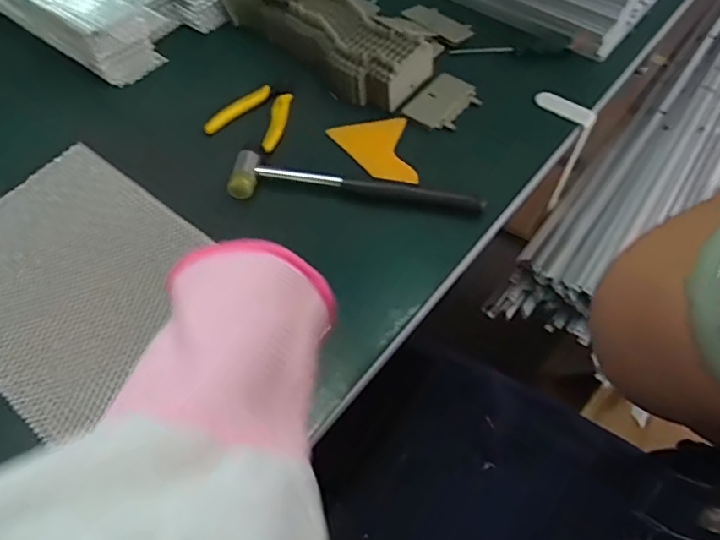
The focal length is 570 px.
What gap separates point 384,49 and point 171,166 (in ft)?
0.836

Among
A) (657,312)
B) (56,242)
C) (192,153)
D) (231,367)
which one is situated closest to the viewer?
(231,367)

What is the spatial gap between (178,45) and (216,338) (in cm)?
60.7

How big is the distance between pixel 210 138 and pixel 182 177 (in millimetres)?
55

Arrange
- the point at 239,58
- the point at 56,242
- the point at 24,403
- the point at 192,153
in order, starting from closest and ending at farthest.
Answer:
the point at 24,403 → the point at 56,242 → the point at 192,153 → the point at 239,58

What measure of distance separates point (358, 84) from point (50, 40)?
0.383 m

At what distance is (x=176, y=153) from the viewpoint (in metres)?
0.556

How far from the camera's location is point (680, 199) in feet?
2.670

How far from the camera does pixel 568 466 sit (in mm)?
412

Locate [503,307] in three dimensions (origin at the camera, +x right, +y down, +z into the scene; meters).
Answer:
(0.163, 0.041, 0.685)

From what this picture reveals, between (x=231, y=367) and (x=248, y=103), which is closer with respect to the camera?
(x=231, y=367)

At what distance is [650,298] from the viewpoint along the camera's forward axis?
0.289 meters

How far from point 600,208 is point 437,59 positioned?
0.346 metres

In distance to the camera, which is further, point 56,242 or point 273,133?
point 273,133

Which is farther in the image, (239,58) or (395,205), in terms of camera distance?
(239,58)

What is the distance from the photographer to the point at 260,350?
16.4cm

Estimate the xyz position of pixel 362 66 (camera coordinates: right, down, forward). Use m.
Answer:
(0.003, -0.214, 0.585)

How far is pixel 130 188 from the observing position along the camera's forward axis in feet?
1.722

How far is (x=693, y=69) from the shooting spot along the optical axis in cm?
84.6

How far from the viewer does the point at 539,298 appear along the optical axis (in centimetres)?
69.1

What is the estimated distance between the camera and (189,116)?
1.959ft

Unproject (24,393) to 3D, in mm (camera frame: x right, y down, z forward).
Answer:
(-252, 93, 415)

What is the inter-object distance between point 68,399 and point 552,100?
545 mm
